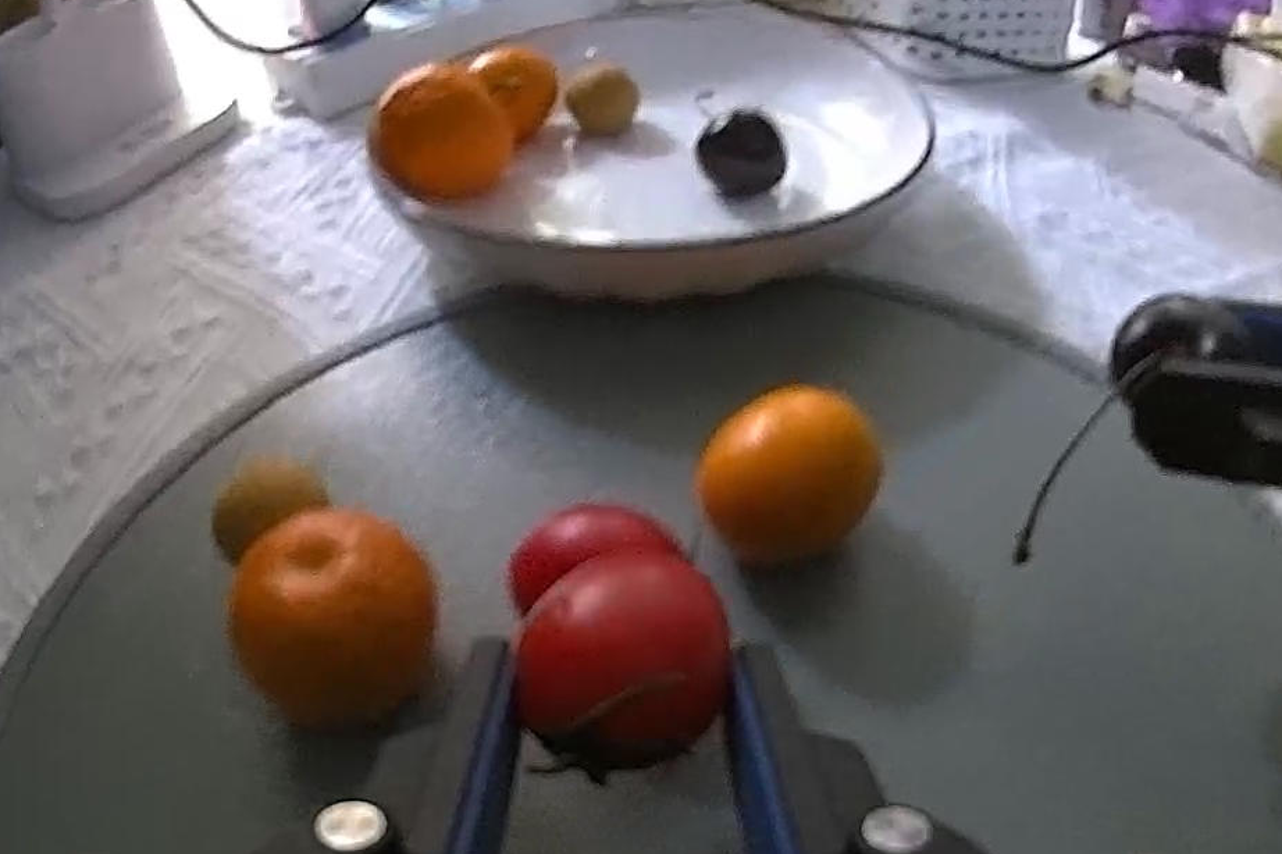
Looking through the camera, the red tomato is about 105 mm away.
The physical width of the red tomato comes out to 29 mm.
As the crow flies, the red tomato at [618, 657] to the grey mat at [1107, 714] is 105 mm.
